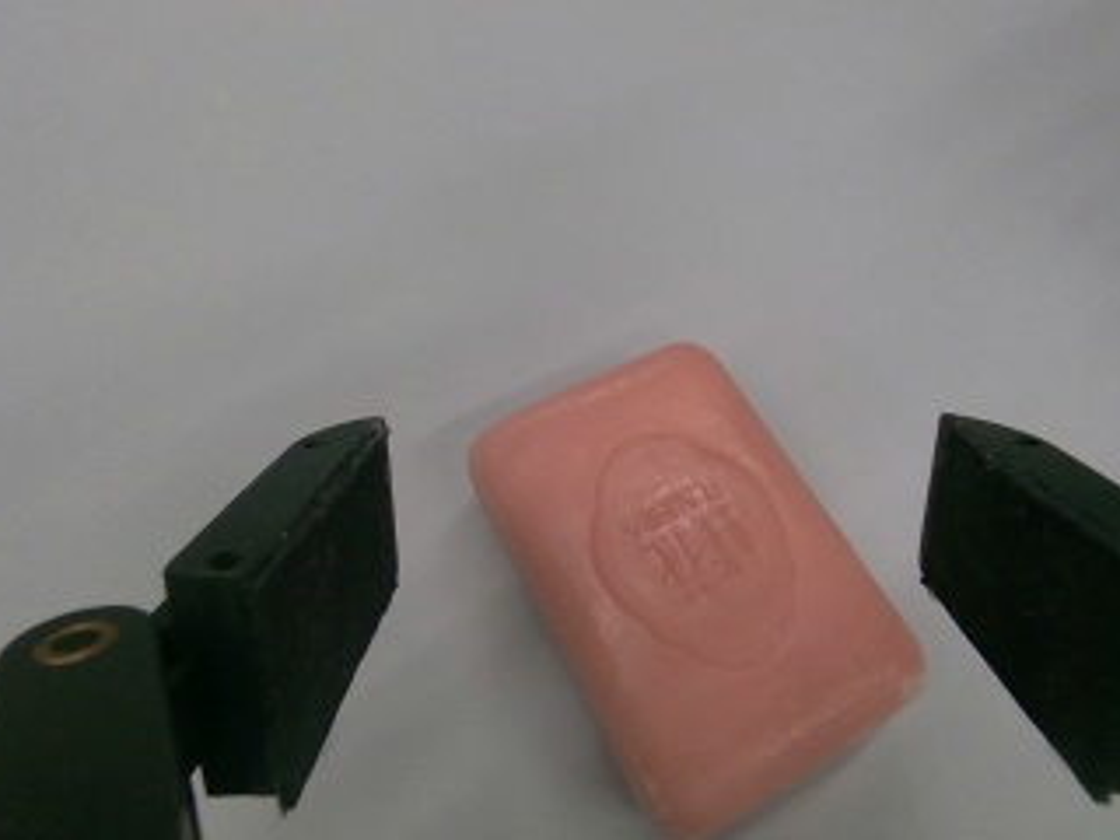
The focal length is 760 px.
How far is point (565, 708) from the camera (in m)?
0.143
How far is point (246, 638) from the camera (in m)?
0.066
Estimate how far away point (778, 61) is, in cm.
22.3
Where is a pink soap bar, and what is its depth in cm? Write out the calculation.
Location: (733, 635)
Edge pixels: (576, 385), (808, 772)
Size in the image = √((808 - 576)² + (772 - 385)²) = 451 px
Real size ≈ 7.6 cm
Depth = focal length × real size / size in the image = 760 × 7.6 / 451 = 12.8 cm
